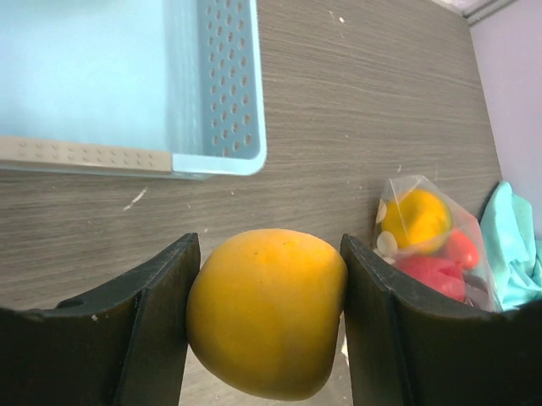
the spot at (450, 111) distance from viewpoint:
55.8 centimetres
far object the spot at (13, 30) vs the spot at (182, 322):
The spot at (13, 30)
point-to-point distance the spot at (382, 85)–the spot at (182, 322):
44.0 centimetres
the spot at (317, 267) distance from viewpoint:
11.1 centimetres
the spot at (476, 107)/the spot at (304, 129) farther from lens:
The spot at (476, 107)
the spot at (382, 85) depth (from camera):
45.9 centimetres
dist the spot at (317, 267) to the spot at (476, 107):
66.4 centimetres
